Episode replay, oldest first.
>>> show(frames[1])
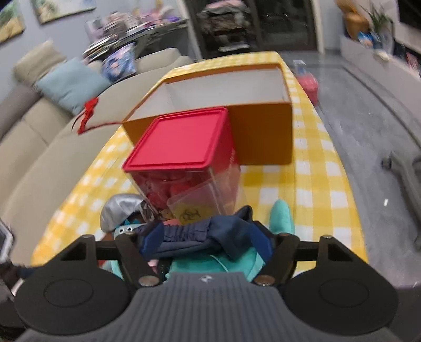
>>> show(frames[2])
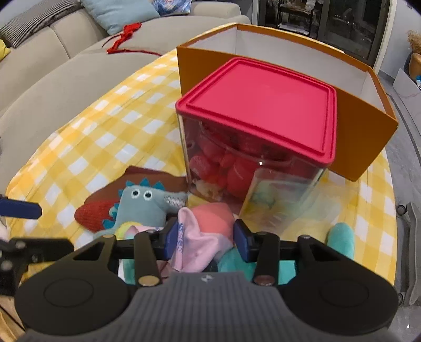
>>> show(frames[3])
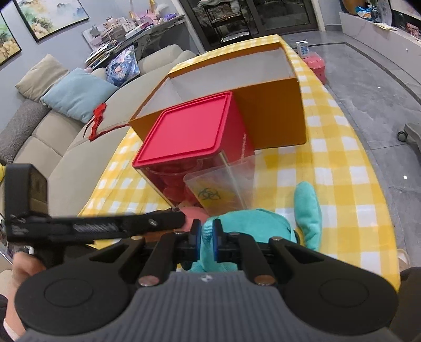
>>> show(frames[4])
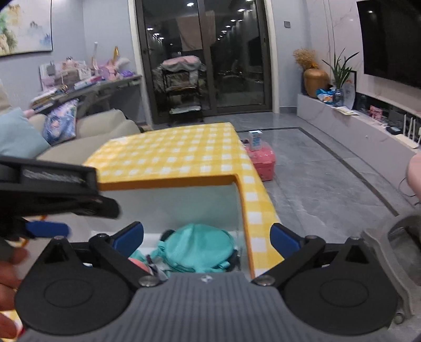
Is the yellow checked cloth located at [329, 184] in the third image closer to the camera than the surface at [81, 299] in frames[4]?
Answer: no
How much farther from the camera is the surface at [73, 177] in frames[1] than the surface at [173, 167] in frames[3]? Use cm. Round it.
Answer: 28 centimeters
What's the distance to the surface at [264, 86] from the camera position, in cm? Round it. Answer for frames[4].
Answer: 245 centimeters
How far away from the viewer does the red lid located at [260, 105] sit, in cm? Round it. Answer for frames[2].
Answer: 14 centimeters
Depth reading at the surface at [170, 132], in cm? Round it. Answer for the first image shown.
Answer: 26 centimeters
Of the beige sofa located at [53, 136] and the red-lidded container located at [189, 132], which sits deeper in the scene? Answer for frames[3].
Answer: the beige sofa
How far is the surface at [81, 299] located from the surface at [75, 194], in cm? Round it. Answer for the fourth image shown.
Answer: 8 centimeters
